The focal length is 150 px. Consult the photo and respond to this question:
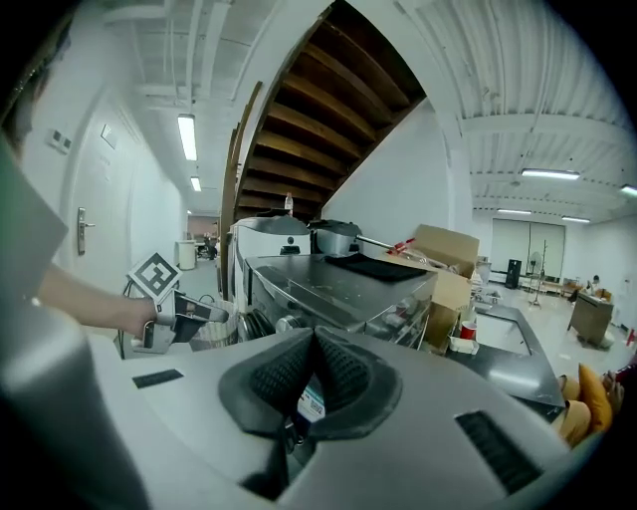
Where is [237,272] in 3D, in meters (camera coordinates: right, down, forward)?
(-0.557, 0.143, 0.988)

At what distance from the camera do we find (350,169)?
1.747m

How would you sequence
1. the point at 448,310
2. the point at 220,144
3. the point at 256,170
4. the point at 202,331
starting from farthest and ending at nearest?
the point at 220,144 → the point at 256,170 → the point at 202,331 → the point at 448,310

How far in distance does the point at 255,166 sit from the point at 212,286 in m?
2.091

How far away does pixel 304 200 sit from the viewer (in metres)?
2.059

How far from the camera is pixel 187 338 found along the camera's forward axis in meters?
0.191

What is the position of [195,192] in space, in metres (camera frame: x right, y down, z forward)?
(-3.062, -1.513, 3.069)

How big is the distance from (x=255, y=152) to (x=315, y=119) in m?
0.660

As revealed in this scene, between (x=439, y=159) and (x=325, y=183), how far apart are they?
132.9 cm

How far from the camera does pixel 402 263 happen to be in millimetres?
735

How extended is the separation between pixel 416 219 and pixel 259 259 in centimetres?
145.7

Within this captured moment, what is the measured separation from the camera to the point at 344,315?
190mm

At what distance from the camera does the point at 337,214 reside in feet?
6.659

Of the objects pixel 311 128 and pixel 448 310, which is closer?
pixel 448 310

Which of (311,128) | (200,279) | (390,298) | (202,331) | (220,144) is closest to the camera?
(390,298)

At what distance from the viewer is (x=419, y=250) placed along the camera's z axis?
117.3 centimetres

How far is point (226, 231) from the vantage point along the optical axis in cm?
164.9

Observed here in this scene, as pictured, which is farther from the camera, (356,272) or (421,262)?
(421,262)

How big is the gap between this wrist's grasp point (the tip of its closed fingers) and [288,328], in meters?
0.138

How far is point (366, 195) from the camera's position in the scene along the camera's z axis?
5.476 feet

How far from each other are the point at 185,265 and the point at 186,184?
2.028 m

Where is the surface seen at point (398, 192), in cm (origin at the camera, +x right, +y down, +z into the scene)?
(86.1, -62.1, 139.3)

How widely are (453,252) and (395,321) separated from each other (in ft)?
3.976

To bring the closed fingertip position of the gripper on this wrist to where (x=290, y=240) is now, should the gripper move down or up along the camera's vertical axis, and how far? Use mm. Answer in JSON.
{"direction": "up", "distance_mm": 131}

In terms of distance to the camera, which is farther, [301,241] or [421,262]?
[301,241]

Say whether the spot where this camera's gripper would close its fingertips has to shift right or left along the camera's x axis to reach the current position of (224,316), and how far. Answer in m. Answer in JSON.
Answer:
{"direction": "left", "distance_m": 0.170}

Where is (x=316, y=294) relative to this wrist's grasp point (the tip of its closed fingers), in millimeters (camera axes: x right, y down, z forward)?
(7, 23, 158)
